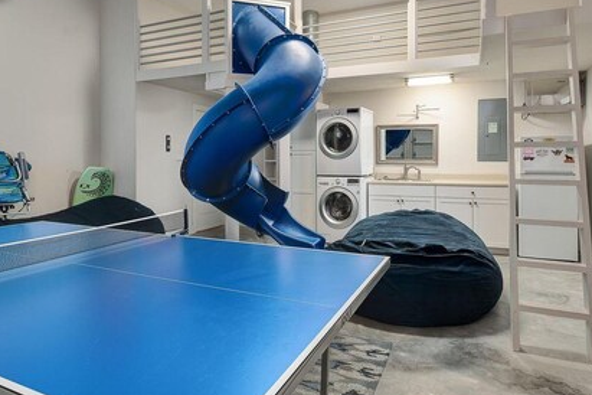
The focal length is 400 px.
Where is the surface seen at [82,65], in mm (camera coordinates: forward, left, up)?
(5387, 3017, 1870)

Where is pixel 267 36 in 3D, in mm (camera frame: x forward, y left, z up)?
(2341, 179, 982)

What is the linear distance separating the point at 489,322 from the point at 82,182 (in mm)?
4976

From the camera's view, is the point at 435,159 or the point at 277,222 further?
the point at 435,159

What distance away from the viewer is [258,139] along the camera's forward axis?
82.5 inches

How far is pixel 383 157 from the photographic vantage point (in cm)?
647

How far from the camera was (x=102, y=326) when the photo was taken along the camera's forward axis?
120 cm

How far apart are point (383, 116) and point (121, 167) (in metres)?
4.11

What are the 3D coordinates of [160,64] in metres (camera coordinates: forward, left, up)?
(5.72, 2.03, 2.00)

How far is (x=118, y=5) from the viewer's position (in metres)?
5.47

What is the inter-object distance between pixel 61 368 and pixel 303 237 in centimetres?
198

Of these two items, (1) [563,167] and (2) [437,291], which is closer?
(2) [437,291]

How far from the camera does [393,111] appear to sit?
634 cm

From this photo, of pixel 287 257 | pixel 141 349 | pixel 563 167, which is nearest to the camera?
pixel 141 349

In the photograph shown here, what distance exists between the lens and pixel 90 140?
558cm

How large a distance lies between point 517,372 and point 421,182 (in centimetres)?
330

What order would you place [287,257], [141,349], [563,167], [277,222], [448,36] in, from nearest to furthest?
[141,349]
[287,257]
[277,222]
[563,167]
[448,36]

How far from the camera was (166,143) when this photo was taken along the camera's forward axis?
20.0 ft

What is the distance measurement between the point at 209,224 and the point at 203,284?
5690 mm

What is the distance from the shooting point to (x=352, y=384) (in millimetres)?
2366

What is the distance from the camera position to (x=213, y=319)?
49.8 inches

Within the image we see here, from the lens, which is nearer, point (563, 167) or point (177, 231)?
point (177, 231)

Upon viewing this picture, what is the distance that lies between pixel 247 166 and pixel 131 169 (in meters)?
3.64
